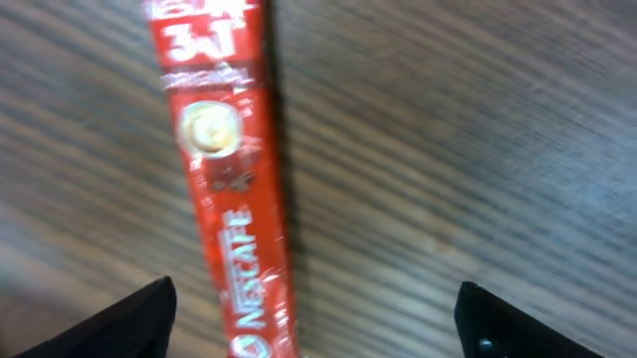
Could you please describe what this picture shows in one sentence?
A slim red Nescafe stick packet lies on a wood-grained surface, with two dark gripper fingers visible at the bottom of the view.
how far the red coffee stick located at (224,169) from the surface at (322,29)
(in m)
0.048
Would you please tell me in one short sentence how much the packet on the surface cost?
I'm sorry, but the photo doesn't show what the packet cost.
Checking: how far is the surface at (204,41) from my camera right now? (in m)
0.083
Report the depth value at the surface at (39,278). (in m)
0.141
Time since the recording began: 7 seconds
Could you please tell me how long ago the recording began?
7 seconds ago
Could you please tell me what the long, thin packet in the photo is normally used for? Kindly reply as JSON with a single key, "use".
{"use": "making a cup of instant coffee"}
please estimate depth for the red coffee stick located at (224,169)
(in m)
0.095
